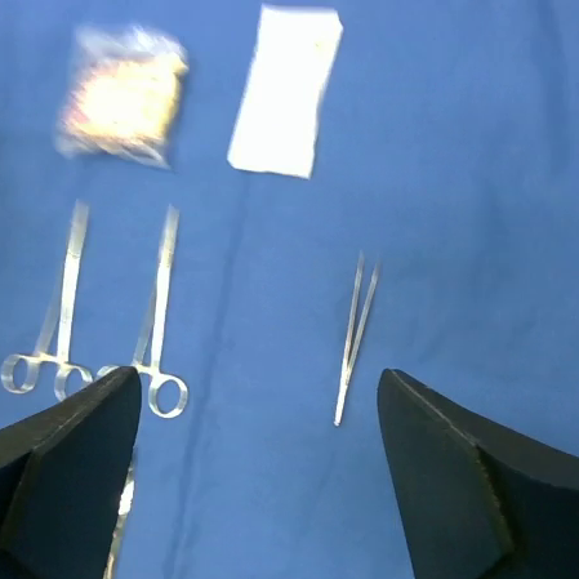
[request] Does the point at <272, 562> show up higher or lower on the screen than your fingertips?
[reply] The point at <272, 562> is lower in the image.
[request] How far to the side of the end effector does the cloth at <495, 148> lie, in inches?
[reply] Probably 6.5 in to the right.
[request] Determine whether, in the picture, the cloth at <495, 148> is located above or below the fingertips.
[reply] In the picture, the cloth at <495, 148> is above the fingertips.
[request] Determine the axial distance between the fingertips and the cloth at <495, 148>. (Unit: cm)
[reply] Something like 22.6 cm.
